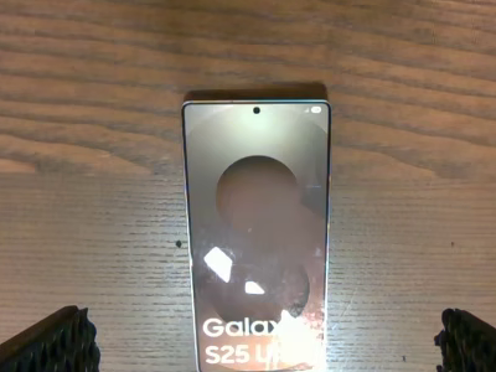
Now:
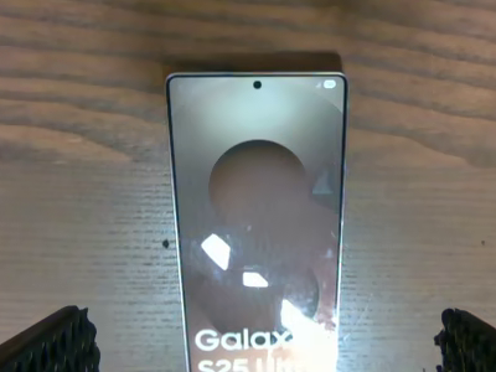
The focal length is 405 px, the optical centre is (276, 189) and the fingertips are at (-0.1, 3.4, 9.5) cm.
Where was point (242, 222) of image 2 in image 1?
[244, 225]
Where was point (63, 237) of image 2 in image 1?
[91, 238]
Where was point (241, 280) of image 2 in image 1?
[242, 276]
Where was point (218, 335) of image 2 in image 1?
[223, 323]
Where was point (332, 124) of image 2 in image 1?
[319, 142]
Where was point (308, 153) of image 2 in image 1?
[299, 166]
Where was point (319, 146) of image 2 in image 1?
[308, 161]
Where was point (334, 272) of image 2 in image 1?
[322, 269]
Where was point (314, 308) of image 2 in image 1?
[305, 300]
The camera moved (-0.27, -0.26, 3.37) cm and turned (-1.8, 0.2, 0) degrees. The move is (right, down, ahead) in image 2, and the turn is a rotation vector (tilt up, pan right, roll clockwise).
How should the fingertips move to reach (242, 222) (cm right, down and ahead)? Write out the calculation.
Match in image 1: (244, 225)
Lens distortion: small
With the camera's turn undone = (244, 225) rotated by (1.8, -0.2, 0) degrees = (243, 212)
Disparity in y = 212 - 222 = -10 px
Pixels from centre = 212 - 189 = 23 px
Depth = (focal length × move down - pixels from centre × move ahead) / disparity = (405 × (-0.26) - 23 × 3.37) / (-10) = (-105.3 - 77.51) / (-10) = -182.81 / (-10) = 18.3 cm
Right of the camera = (x - centre x) × depth / focal length = (242 - 276) × 18.3 / 405 = -1.5 cm
Down from the camera = (y - centre y) × depth / focal length = (222 - 189) × 18.3 / 405 = 1.5 cm
From the fingertips = (right, down, depth) - fingertips = (-1.5, 1.5, 18.3) - (-0.1, 3.4, 9.5) = (-1.4, -1.9, 8.8) cm
Between the fingers? no
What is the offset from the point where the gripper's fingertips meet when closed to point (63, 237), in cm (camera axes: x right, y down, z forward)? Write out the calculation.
Match in image 1: (91, 238)
Lens distortion: small
With the camera's turn undone = (91, 238) rotated by (1.8, -0.2, 0) degrees = (90, 225)
Disparity in x = 90 - 63 = 27 px
Pixels from centre = 90 - 276 = -186 px
Depth = (focal length × move right - pixels from centre × move ahead) / disparity = (405 × (-0.27) - (-186) × 3.37) / 27 = (-109.35 - (-626.82)) / 27 = 517.47 / 27 = 19.2 cm
Right of the camera = (x - centre x) × depth / focal length = (63 - 276) × 19.2 / 405 = -10.1 cm
Down from the camera = (y - centre y) × depth / focal length = (237 - 189) × 19.2 / 405 = 2.3 cm
From the fingertips = (right, down, depth) - fingertips = (-10.1, 2.3, 19.2) - (-0.1, 3.4, 9.5) = (-10.0, -1.1, 9.7) cm
Between the fingers? no
